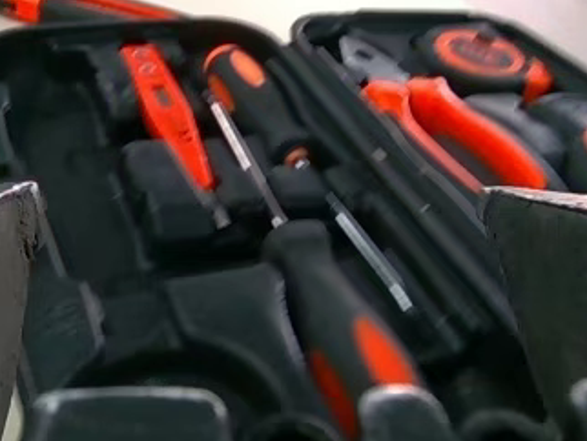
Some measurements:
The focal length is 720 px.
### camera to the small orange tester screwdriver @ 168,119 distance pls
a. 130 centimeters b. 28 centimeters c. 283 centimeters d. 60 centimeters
b

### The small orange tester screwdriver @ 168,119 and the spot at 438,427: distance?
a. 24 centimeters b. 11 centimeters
a

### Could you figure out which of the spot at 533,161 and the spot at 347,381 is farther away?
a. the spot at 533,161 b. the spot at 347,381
a

